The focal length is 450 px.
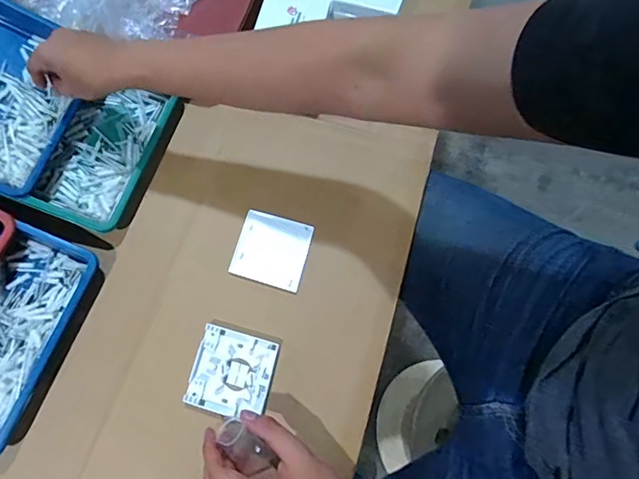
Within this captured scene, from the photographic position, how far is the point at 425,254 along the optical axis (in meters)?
0.613

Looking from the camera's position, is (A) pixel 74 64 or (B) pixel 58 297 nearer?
(A) pixel 74 64

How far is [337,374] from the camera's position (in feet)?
1.984

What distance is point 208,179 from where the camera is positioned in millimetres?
582

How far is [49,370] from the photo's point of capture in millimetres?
494

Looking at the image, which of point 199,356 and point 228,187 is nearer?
point 199,356

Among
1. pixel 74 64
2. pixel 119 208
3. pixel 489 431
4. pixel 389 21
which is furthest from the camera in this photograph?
pixel 119 208

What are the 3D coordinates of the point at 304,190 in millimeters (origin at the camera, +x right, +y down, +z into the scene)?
(-24, -66, 594)

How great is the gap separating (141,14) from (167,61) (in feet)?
0.937

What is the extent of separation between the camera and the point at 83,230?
533 mm

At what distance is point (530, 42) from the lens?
11.68 inches

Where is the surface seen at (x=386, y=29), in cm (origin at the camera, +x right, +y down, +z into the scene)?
(5.2, -17.2, 36.4)

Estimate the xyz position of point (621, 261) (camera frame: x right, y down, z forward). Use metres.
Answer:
(0.308, 0.018, 0.542)

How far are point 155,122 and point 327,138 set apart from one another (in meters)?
0.249

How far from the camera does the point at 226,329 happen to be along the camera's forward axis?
52.8 cm

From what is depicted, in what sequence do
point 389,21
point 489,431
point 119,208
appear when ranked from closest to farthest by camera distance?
point 389,21 < point 489,431 < point 119,208

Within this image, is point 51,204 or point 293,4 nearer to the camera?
point 51,204

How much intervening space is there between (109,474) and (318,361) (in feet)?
0.892

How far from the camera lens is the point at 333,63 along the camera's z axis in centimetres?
38.0

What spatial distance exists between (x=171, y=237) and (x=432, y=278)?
13.08 inches

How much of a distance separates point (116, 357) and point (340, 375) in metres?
0.278

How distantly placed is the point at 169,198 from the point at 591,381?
0.467m

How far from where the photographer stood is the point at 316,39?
1.210 feet
